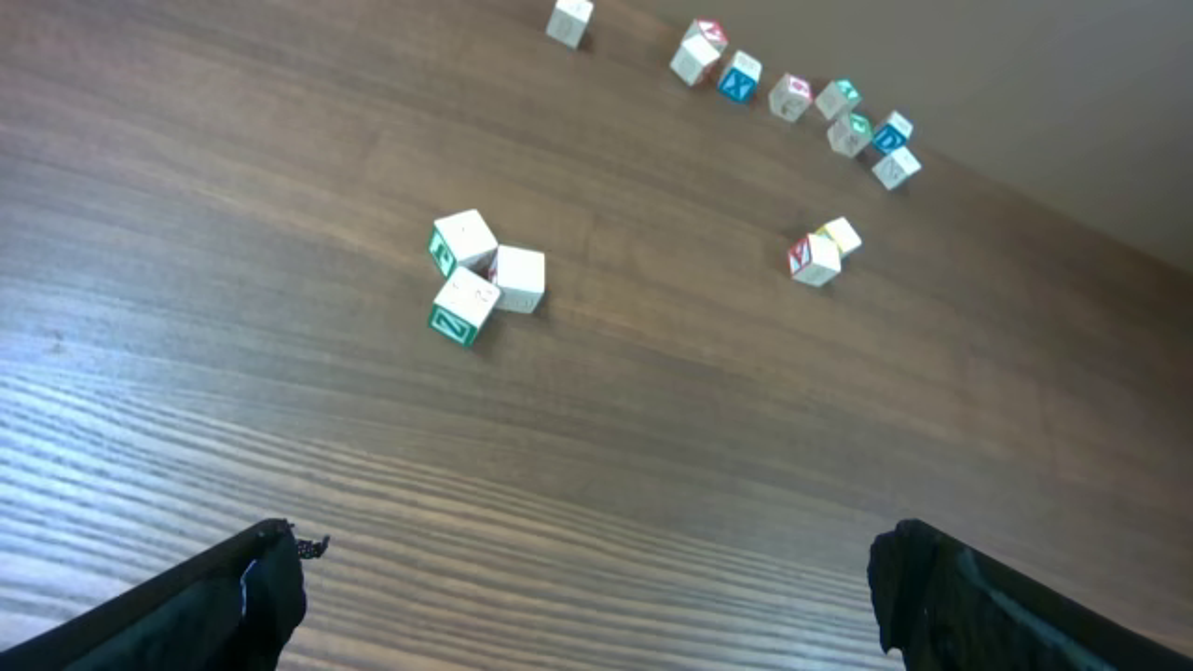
1. From the viewpoint of someone facing the lens, which side is the green-and-white cube seen at (839,99) on when compared to the lettered cube seen at (519,263), left or right?
left
2. Going sideways from the left border of the picture to the green-and-white cube seen at (839,99), would the path cross the lettered cube seen at (519,263)'s horizontal position?
yes
